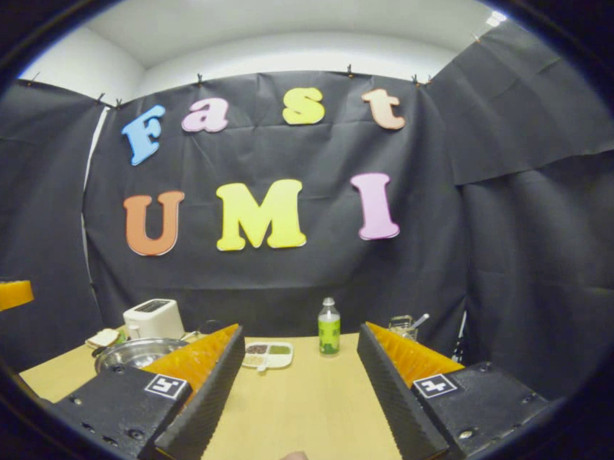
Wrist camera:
Query: How far back from the lens is the desk seen at <303, 399>? No need to be exact.
Result: ~39 centimetres
Query: Which one's further back, point <388, 191> or point <359, 381>?
Result: Point <388, 191>
Query: How far does the camera sit from point <244, 89>? No need to be exact.
Result: ~99 centimetres
Query: In this picture, how far from the camera is point <434, 345>? No need to be exact.
Result: ~87 centimetres
Query: Taking 160 centimetres as the threshold, is point <473, 229> beyond it from the camera? (Y/N)
Result: N
Query: Report the depth value at point <437, 148>. No need to be exact.
Result: ~95 centimetres
Query: Give the depth of point <460, 215> relative to the camera. No need to be exact.
Result: ~91 centimetres
